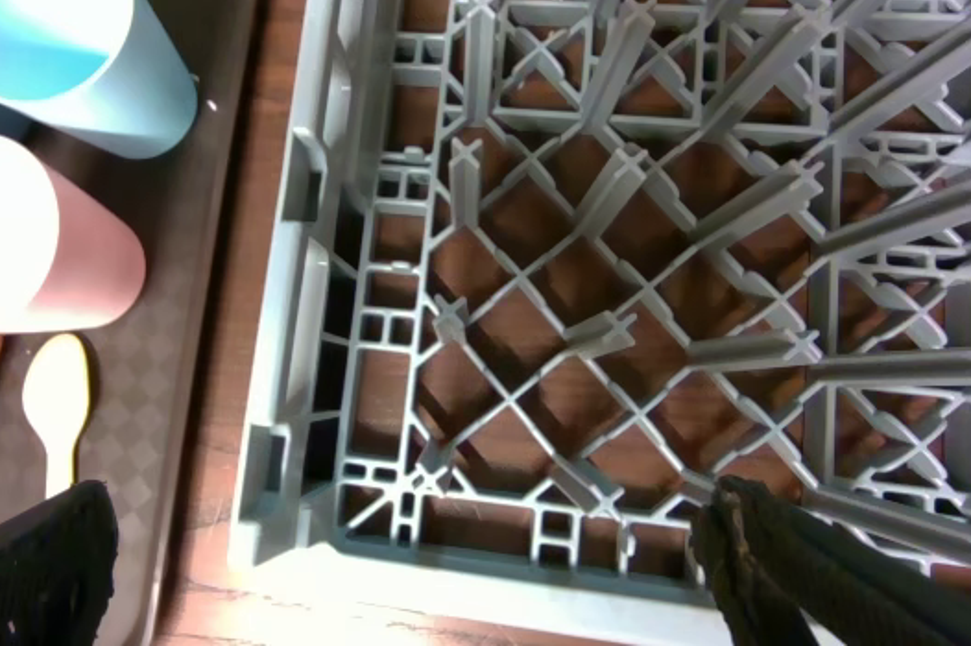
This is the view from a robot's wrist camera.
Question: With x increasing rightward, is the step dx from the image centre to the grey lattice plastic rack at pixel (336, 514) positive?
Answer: No

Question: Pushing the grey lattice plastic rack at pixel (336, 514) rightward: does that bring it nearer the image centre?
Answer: Yes

